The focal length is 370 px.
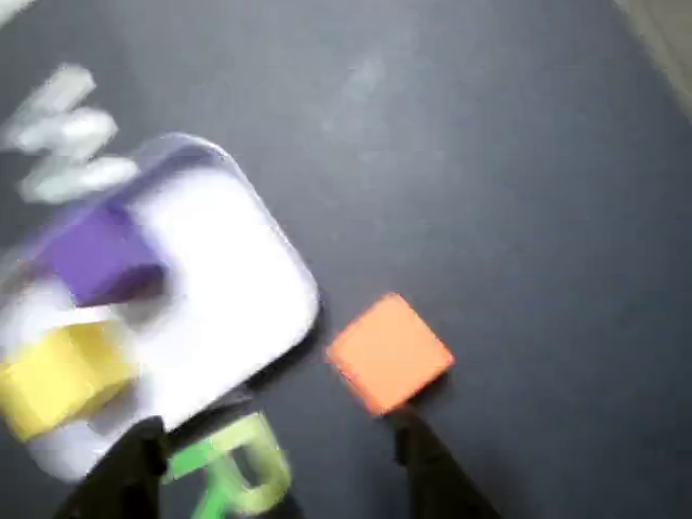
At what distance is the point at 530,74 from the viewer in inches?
5.76

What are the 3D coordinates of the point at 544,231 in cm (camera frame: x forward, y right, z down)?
(14.8, 7.8, -1.3)

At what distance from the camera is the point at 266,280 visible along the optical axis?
0.496ft

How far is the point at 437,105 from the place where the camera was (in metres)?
0.148

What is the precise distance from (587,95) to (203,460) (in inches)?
8.33

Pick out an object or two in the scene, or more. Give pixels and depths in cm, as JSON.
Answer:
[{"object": "tray", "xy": [216, 282], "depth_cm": 15.2}]

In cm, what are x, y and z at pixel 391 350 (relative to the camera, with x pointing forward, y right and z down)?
(12.3, 1.6, 2.8)

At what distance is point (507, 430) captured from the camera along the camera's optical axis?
150 mm

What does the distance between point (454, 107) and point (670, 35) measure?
534 millimetres

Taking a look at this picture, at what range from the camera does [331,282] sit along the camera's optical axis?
5.92 inches

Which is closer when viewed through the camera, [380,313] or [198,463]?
[380,313]

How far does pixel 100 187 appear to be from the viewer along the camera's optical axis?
0.498 feet

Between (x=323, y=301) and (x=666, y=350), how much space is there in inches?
5.40

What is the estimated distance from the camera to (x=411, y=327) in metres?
0.123

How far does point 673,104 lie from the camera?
0.473 ft

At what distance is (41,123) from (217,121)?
7.4 centimetres
